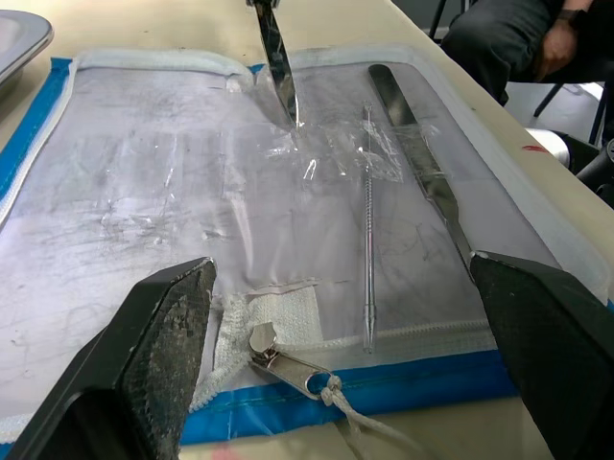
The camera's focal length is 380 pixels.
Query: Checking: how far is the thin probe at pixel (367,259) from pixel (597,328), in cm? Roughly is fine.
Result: I'd say 6 centimetres.
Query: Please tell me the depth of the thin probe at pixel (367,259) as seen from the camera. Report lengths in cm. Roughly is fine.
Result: Close to 11 centimetres.
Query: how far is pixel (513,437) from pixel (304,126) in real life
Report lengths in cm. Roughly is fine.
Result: I'd say 12 centimetres.
